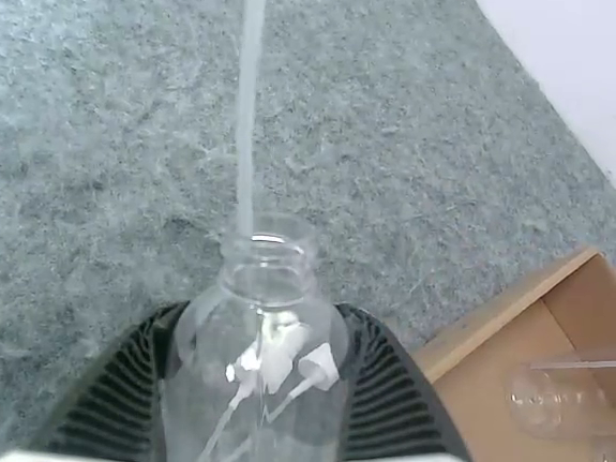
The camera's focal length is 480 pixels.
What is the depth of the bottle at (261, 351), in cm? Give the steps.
Physical size ≈ 4.4 cm
Opposite edges: (169, 351), (346, 351)
Size in the image = 346 - 169 = 177 px
Depth = focal length × physical size / size in the image = 480 × 4.4 / 177 = 11.9 cm
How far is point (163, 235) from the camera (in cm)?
23.5
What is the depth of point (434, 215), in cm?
30.9
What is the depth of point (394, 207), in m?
0.299
